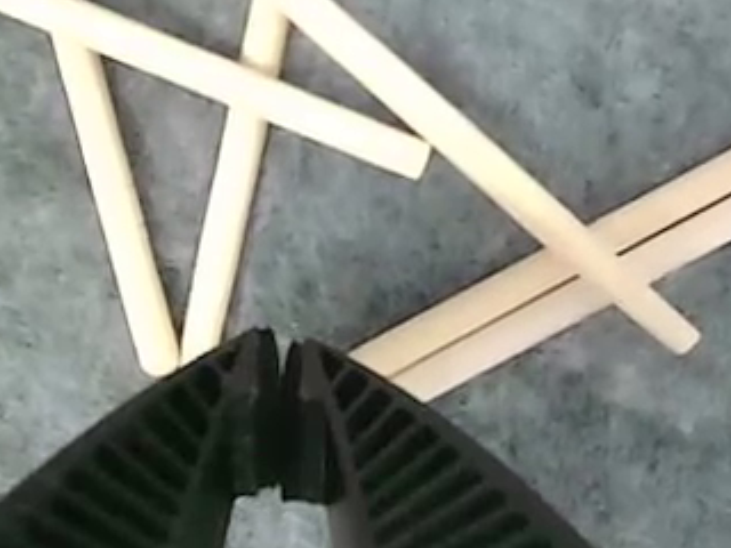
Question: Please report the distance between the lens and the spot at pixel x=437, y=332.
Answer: About 149 millimetres from the camera.

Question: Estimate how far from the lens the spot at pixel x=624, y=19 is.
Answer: About 151 millimetres from the camera.

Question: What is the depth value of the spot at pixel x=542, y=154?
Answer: Around 152 millimetres.

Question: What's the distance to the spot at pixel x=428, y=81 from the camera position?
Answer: Around 149 millimetres.

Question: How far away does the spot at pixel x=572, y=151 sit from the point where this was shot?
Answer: It's about 152 millimetres away.

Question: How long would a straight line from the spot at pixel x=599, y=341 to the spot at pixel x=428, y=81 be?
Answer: It's about 46 millimetres.

